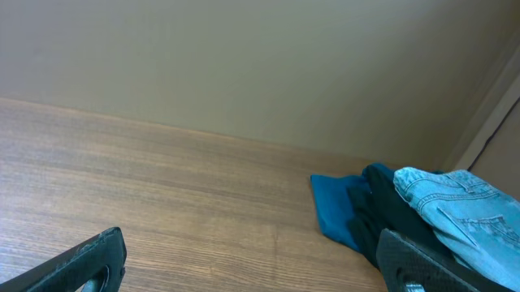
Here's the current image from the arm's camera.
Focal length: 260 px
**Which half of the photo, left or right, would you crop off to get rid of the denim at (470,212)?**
right

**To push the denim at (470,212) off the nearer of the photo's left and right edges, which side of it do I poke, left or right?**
left

